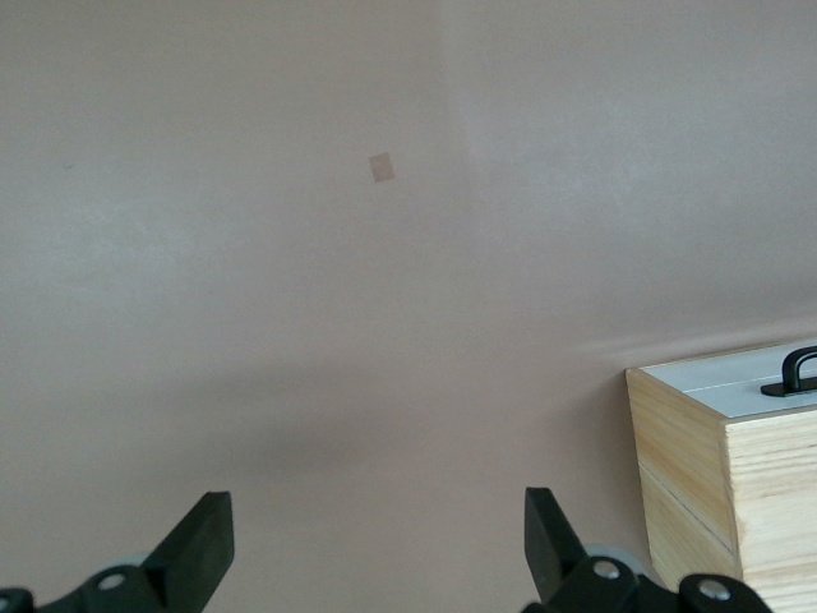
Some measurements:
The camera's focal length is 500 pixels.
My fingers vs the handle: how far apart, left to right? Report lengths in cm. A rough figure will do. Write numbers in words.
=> Thirty-three centimetres right
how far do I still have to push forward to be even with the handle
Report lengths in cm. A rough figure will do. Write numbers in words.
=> Twenty-five centimetres
